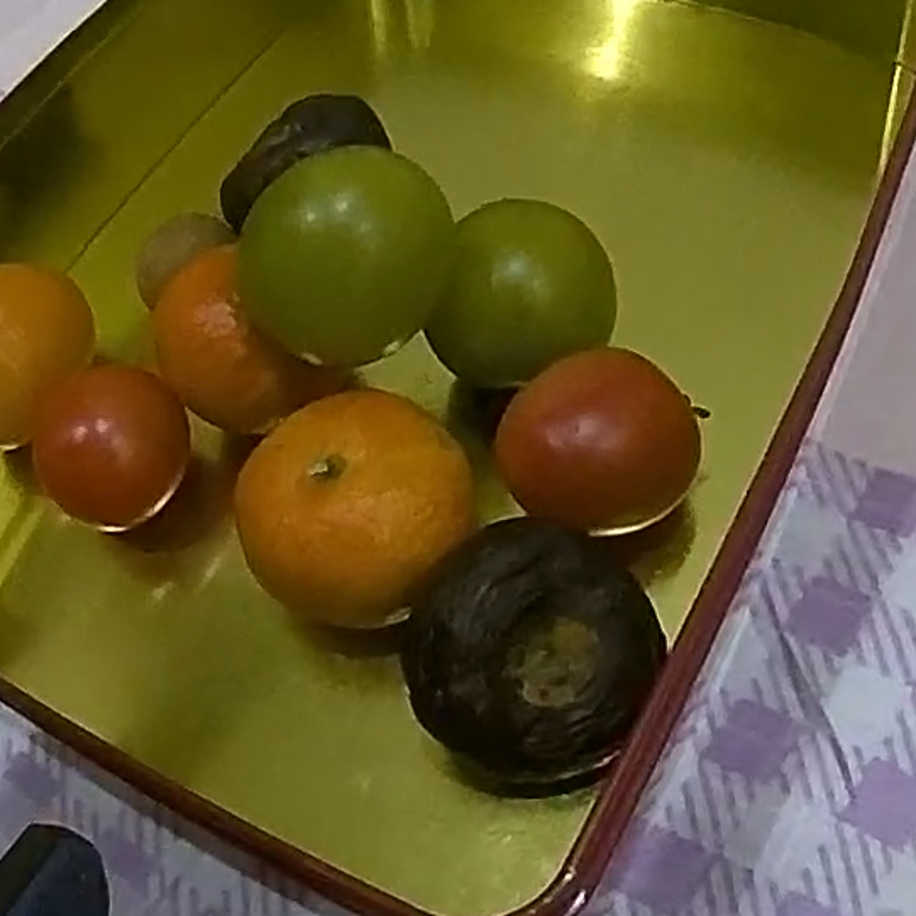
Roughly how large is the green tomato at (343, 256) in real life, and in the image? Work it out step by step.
True size ≈ 3.5 cm
Edge pixels: (293, 349), (398, 156)
Apparent size = √((398 - 293)² + (349 - 156)²) = 220 px
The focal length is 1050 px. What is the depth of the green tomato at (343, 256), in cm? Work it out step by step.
Distance = focal length × true size / apparent size = 1050 × 3.5 / 220 = 16.7 cm
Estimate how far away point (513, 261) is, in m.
0.176
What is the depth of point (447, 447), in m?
0.169
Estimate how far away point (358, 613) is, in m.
0.164
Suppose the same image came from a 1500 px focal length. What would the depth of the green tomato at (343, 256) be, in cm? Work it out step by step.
Distance = focal length × true size / apparent size = 1500 × 3.5 / 220 = 23.9 cm
